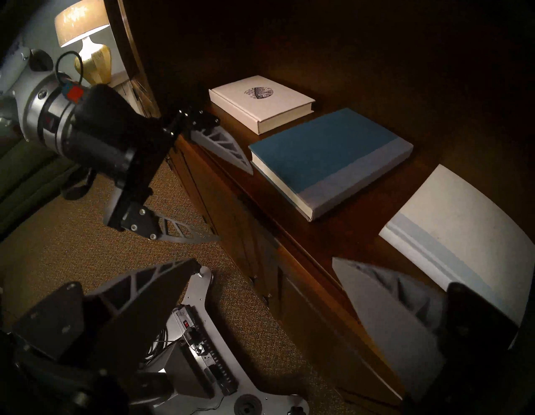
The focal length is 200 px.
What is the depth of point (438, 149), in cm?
29.8
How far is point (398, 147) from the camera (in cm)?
31.8
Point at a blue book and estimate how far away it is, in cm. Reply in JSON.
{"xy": [322, 160], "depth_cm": 30.7}
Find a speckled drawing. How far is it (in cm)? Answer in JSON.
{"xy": [259, 92], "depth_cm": 48.1}
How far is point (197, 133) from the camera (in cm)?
20.6
